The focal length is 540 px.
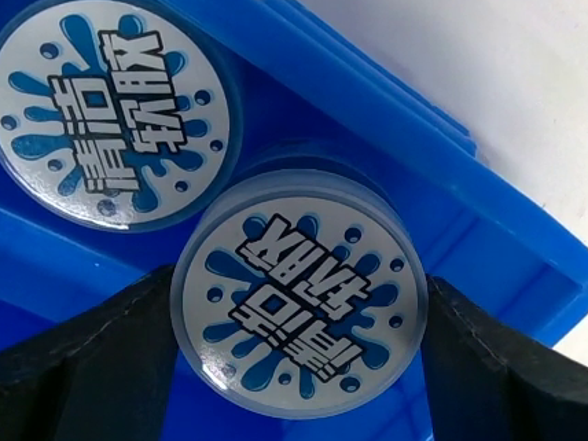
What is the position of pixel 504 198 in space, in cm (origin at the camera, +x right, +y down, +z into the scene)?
(6.0, -0.6, 14.9)

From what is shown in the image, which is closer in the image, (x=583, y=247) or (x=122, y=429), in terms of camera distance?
(x=122, y=429)

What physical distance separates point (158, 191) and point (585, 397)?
0.376 ft

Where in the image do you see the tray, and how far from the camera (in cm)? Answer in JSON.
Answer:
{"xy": [515, 261], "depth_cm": 19.1}

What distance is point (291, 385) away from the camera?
13.6 cm

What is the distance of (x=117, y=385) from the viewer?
0.336 ft

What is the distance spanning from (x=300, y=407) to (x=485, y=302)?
0.09m

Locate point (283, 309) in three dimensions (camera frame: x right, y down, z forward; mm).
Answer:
(-2, 21, 130)

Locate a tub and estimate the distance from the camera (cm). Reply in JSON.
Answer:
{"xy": [298, 308], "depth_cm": 13.0}

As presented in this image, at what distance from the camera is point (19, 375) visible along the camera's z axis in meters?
0.08

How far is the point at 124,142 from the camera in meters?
0.14

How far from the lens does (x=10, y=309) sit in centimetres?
24.2

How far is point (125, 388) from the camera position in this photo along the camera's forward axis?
106 mm

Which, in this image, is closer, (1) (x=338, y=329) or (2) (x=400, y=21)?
(1) (x=338, y=329)

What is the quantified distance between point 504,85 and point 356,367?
14.4cm

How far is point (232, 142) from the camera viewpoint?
143 millimetres

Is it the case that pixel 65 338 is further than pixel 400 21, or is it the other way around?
pixel 400 21

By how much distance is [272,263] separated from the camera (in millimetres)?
126

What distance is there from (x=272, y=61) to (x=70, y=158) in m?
0.06
